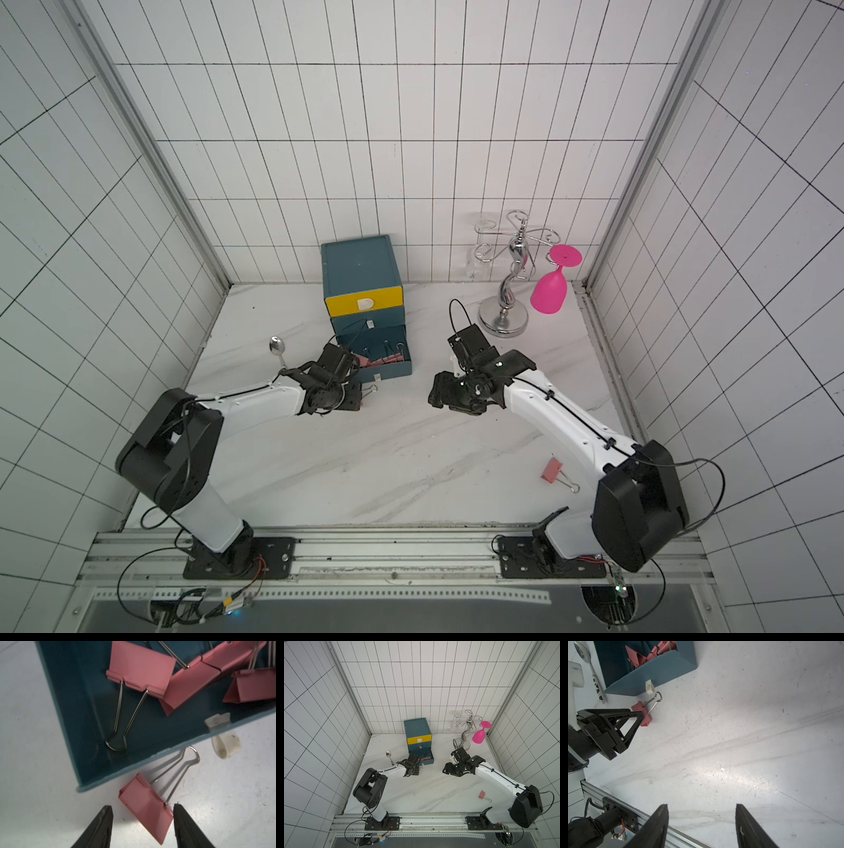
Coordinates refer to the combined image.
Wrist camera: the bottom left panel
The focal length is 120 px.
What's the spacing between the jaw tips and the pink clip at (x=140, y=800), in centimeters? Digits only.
0.6

